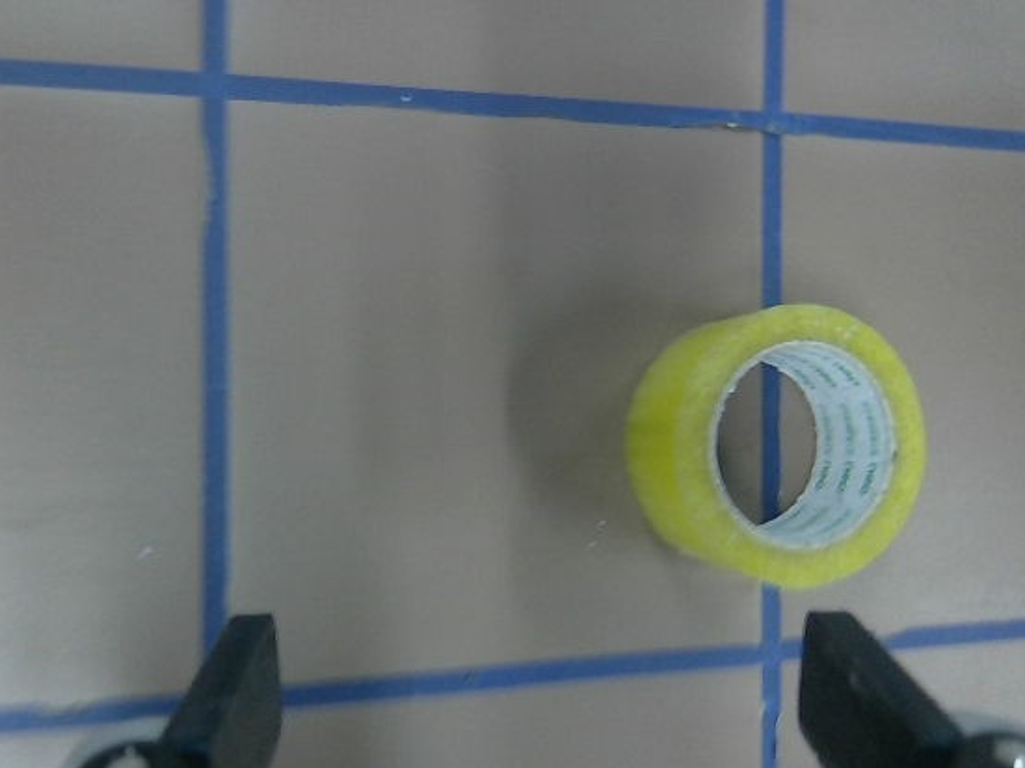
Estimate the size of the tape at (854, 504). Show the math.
Real size ≈ 12.1 cm
Opposite edges: (635, 488), (921, 413)
Apparent size = √((921 - 635)² + (488 - 413)²) = 296 px
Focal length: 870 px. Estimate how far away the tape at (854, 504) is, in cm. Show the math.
Distance from the camera = focal length × real size / apparent size = 870 × 12.1 / 296 = 35.6 cm
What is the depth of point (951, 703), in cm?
41.7
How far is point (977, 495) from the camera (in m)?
0.422
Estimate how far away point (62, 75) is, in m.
0.329
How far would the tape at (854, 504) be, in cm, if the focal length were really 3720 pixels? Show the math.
Distance from the camera = focal length × real size / apparent size = 3720 × 12.1 / 296 = 152.1 cm
